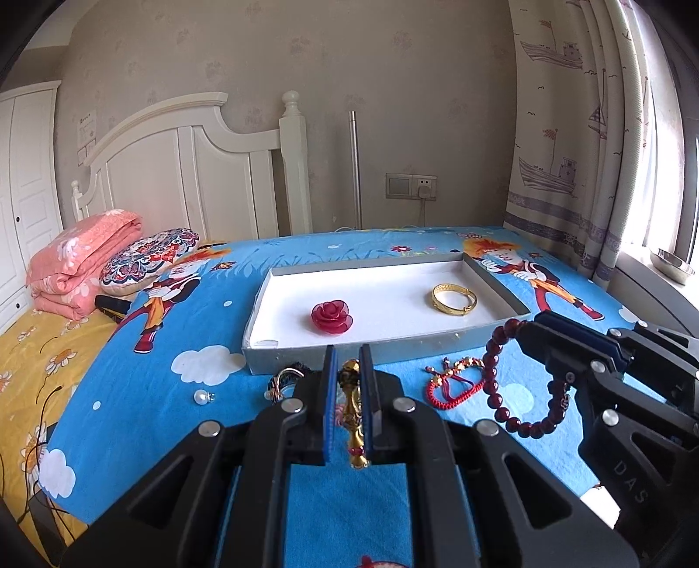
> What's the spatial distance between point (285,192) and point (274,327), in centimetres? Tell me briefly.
In the real scene, point (285,192) and point (274,327) are separated by 72.3 cm, point to point.
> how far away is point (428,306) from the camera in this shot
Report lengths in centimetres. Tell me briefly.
Point (428,306) appears at a camera distance of 32.0 cm.
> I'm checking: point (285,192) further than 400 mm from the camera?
yes
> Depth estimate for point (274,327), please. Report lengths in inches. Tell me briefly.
Relative to the camera, point (274,327) sits at a depth of 11.7 in.
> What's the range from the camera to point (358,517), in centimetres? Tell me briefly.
The distance between the lens and point (358,517) is 12.2 cm.
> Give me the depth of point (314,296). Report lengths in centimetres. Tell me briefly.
Along the camera's viewing axis, point (314,296) is 34.8 cm out.
